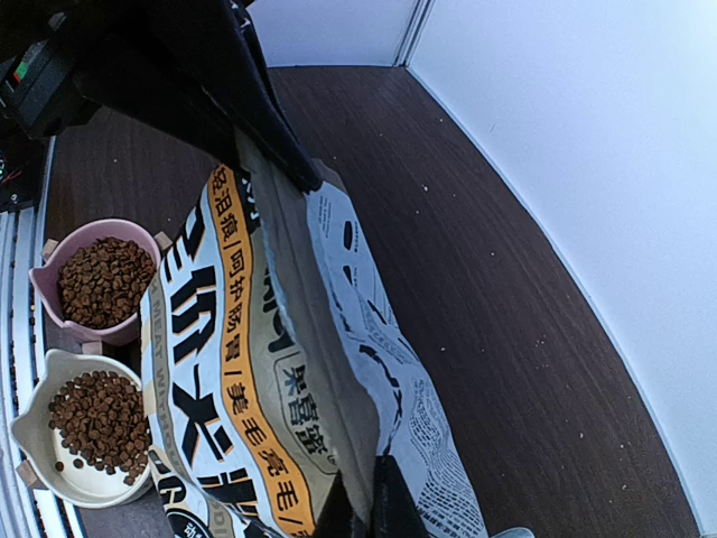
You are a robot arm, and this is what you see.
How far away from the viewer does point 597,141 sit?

Somewhere near 19.0 in.

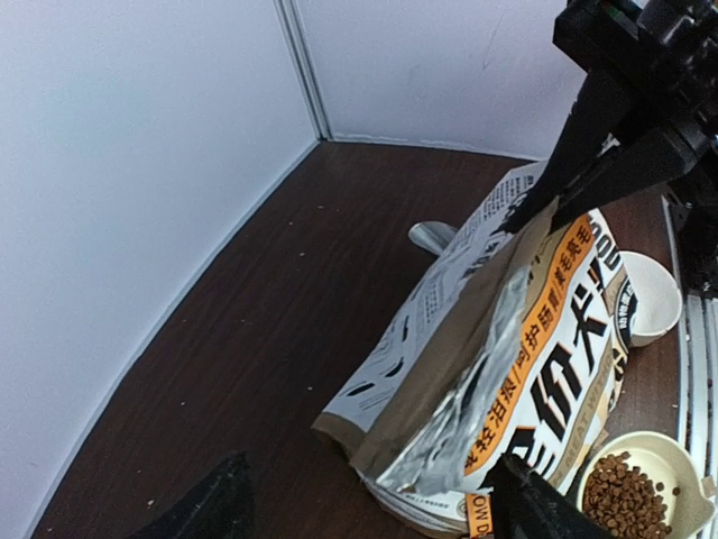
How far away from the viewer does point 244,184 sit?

Somewhere near 26.7 in.

